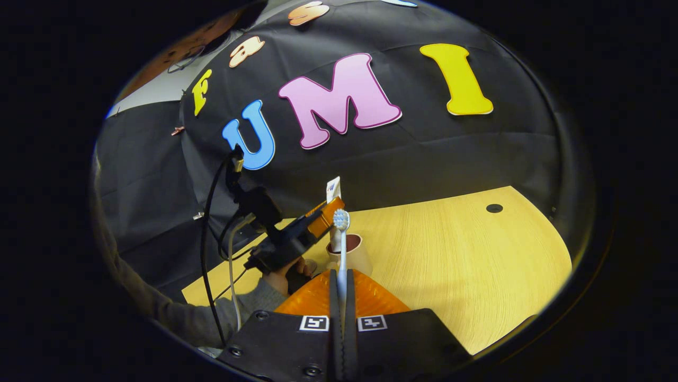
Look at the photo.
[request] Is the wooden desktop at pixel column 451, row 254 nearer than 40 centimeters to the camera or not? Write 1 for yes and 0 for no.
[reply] 1
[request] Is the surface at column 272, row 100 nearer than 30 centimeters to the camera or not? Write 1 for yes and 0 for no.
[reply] 0
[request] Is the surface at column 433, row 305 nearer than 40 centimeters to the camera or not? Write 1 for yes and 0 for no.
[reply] 1
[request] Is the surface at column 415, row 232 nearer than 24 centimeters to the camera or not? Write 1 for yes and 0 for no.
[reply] 0
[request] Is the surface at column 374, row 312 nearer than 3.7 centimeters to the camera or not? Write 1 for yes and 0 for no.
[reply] 0
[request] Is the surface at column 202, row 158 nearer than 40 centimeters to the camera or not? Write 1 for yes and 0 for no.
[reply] 0
